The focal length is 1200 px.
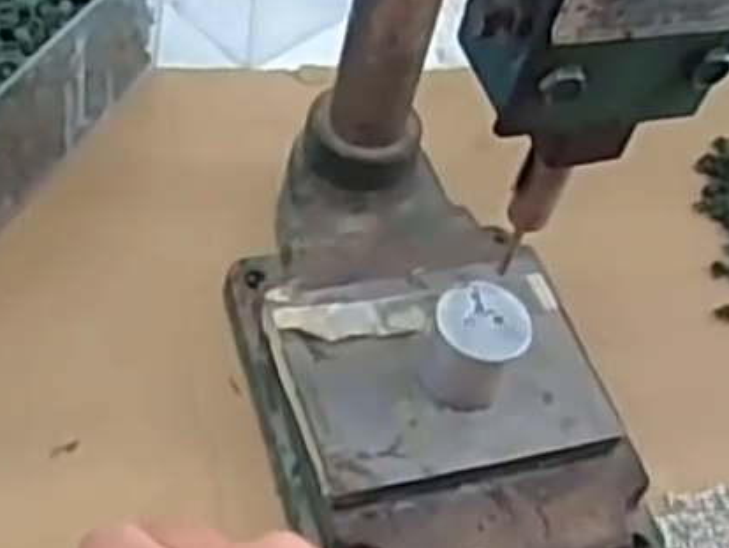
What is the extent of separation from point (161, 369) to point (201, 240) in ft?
0.185

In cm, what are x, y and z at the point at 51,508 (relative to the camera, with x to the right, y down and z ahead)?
(-10.2, 7.7, 39.1)

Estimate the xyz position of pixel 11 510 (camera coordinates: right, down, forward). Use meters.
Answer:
(-0.115, 0.077, 0.389)

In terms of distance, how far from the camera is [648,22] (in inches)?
10.57

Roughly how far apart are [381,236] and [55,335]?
12.4cm

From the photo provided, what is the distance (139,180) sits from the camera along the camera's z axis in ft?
1.549

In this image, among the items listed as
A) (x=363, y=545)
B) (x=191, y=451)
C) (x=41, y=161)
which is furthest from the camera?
(x=41, y=161)

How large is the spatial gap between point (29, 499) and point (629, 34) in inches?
9.62

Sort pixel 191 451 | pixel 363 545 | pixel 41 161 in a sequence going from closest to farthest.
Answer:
pixel 363 545
pixel 191 451
pixel 41 161

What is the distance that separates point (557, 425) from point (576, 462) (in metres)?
0.014

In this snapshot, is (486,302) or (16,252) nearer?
(486,302)

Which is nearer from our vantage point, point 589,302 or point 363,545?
point 363,545

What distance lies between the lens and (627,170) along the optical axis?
0.524 meters

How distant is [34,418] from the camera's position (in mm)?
411

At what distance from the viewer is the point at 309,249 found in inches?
17.16

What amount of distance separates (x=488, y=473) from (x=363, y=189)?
115 mm

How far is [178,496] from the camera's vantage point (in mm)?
401

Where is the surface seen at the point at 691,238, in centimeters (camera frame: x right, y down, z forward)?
(13.2, -1.5, 50.7)

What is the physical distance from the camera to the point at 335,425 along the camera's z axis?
38.1 centimetres

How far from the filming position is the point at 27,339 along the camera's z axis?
427 mm

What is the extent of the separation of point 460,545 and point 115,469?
0.117 metres

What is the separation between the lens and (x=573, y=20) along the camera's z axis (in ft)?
0.853

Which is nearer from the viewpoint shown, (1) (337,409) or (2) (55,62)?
(1) (337,409)
